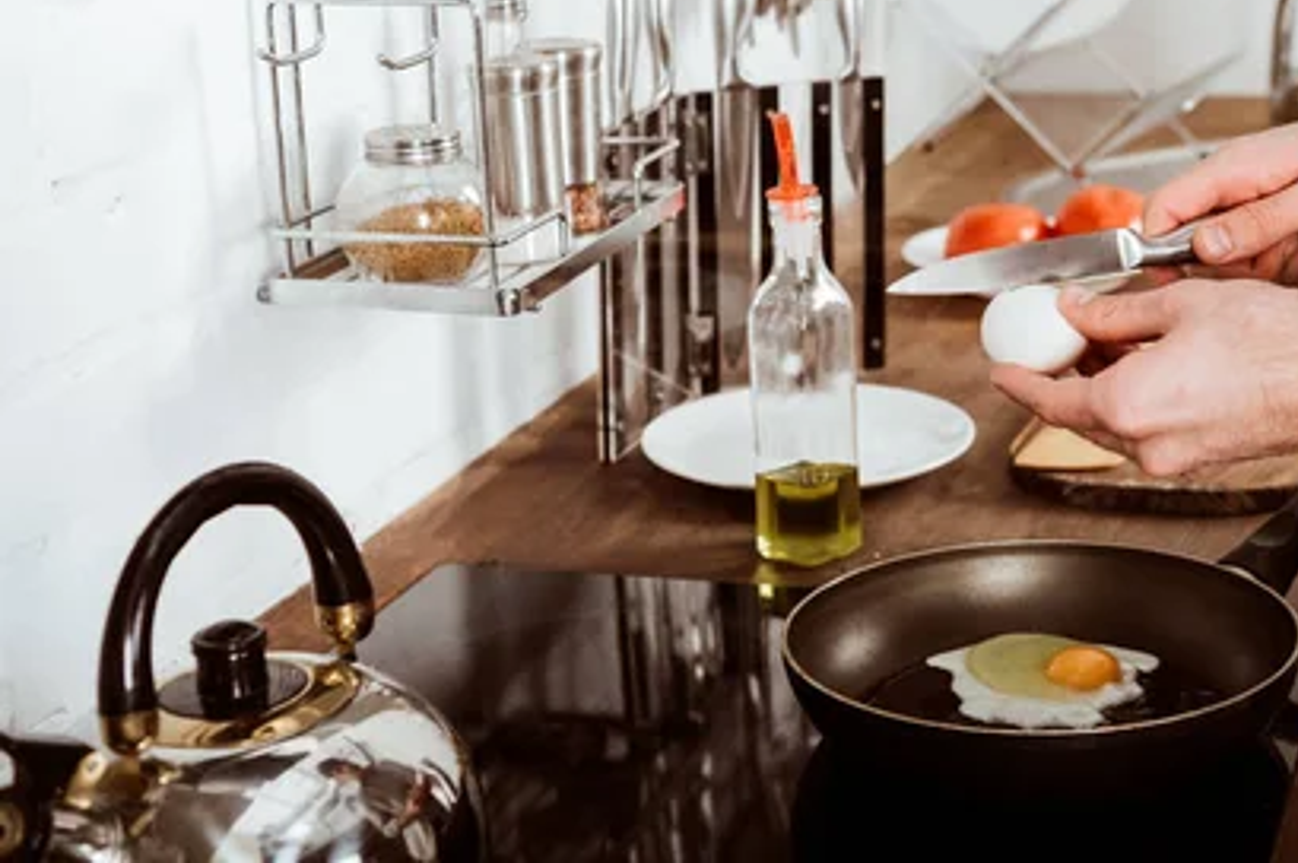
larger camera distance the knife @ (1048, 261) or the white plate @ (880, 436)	white plate
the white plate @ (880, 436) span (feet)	0.7
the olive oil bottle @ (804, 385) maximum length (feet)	0.8
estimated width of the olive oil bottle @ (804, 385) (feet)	0.2
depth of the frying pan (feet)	6.0
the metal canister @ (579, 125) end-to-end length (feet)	0.3
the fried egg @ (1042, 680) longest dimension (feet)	0.4
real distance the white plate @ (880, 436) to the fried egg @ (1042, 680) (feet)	1.4
